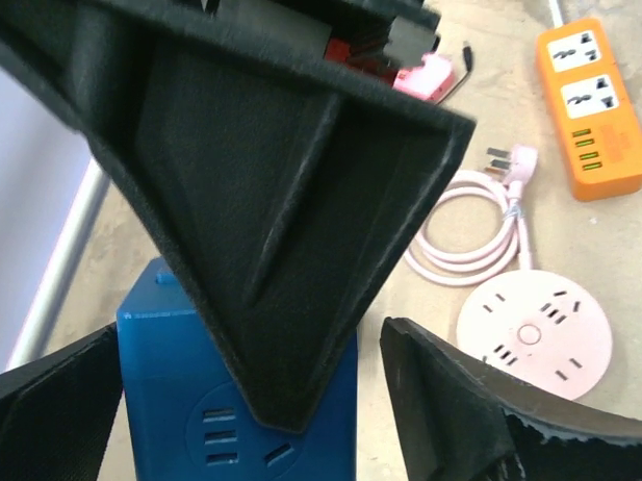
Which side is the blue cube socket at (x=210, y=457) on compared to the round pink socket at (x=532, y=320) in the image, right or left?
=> Left
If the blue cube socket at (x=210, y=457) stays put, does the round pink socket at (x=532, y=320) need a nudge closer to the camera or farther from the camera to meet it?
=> Closer
